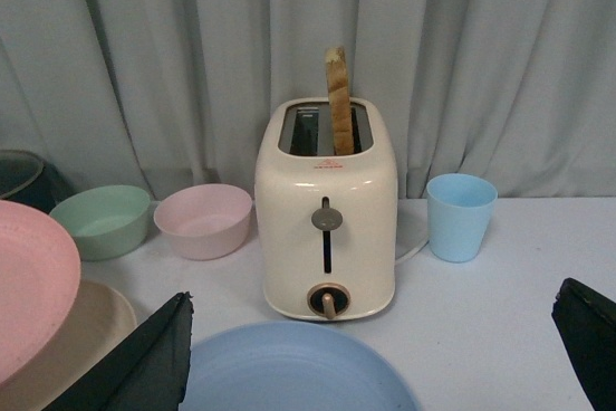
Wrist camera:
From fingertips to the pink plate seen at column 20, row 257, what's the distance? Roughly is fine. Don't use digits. forty-two centimetres
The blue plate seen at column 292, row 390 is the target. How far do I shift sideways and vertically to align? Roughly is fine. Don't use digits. three centimetres to the left; twenty-five centimetres down
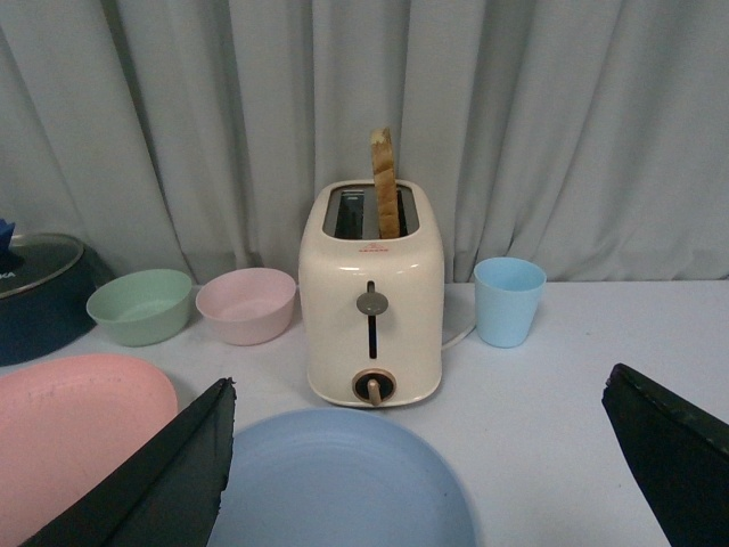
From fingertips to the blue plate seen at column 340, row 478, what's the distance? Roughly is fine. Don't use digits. thirty centimetres
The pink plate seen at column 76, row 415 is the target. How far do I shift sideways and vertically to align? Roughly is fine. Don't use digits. twenty-eight centimetres to the left; twenty-six centimetres down
